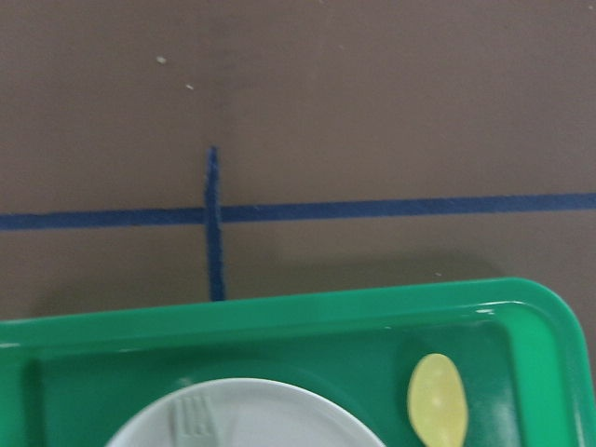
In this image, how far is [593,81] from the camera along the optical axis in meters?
0.266

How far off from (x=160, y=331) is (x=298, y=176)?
0.382ft

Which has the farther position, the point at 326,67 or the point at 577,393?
the point at 326,67

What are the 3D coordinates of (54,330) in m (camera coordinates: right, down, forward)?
(-0.122, 0.052, 0.216)

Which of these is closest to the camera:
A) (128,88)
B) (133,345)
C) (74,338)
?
(74,338)

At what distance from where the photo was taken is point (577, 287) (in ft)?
0.840

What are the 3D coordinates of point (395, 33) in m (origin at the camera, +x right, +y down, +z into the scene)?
(0.060, -0.119, 0.268)

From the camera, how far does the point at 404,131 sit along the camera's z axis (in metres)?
0.263

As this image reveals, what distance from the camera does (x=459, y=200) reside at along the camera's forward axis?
26.0 cm

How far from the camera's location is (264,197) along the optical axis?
0.853ft

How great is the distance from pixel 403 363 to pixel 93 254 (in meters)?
0.193

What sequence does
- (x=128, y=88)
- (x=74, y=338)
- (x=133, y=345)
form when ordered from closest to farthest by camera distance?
(x=74, y=338), (x=133, y=345), (x=128, y=88)

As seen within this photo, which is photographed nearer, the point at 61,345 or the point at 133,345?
the point at 61,345

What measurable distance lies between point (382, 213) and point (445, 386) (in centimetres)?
10.5

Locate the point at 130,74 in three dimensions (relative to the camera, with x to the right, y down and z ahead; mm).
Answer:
(-103, -93, 265)

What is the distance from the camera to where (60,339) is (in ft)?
0.709

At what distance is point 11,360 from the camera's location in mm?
238

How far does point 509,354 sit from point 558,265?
0.200ft

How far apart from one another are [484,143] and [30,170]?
0.276 m

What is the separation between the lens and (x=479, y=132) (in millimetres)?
263

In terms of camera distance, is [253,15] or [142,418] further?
[253,15]

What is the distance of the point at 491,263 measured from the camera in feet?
0.843

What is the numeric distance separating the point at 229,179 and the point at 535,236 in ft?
0.613
